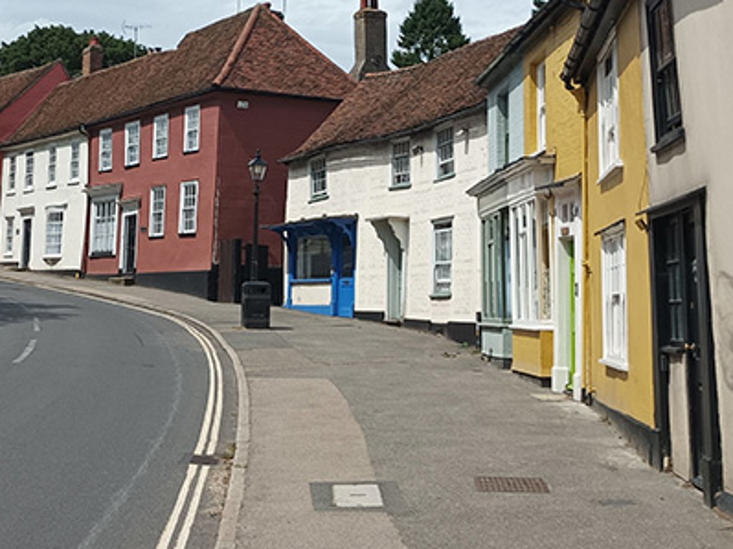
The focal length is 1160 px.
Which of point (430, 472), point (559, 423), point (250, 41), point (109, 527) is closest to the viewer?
point (109, 527)

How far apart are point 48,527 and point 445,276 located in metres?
20.4

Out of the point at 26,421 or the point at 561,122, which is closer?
the point at 26,421

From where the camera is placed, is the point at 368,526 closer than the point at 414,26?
Yes

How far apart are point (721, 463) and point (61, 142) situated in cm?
4168

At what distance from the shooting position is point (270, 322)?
2969cm

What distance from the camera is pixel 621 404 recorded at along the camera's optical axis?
14.4 metres

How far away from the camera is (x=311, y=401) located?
17.0 m

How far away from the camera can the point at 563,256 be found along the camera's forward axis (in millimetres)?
18428

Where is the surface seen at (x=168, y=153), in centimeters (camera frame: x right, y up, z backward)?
(-729, 444, -4205)

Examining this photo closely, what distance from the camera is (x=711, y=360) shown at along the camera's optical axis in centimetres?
1051

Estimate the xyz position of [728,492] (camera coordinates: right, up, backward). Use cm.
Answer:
(299, -180, -1031)

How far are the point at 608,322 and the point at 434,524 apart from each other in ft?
20.2

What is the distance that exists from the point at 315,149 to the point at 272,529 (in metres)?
26.1

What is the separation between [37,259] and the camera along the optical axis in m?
49.7

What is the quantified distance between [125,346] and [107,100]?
2620 cm

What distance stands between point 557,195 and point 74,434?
28.2ft

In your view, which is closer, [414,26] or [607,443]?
[607,443]

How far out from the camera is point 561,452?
43.5 feet

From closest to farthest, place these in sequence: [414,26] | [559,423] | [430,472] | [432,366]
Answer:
[430,472]
[559,423]
[432,366]
[414,26]

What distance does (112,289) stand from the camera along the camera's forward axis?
40899mm

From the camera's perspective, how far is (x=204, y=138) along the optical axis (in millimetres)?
40138

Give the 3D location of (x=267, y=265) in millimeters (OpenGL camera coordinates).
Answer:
(-3333, 320, -38799)
